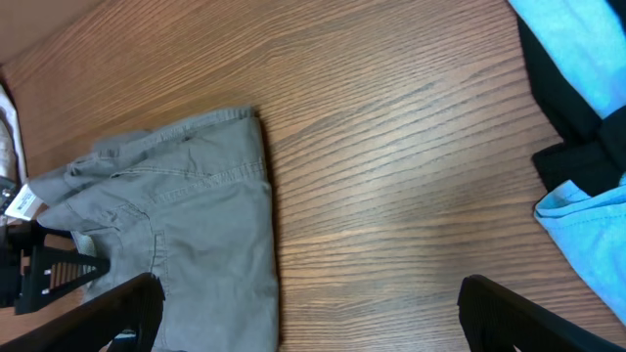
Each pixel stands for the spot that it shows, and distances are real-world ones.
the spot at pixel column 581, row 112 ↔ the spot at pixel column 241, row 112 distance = 30.3 centimetres
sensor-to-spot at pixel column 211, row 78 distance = 38.0 centimetres
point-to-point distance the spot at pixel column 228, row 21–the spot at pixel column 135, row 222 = 26.9 centimetres
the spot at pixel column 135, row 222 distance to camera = 39.1 centimetres
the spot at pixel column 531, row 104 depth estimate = 26.7 centimetres
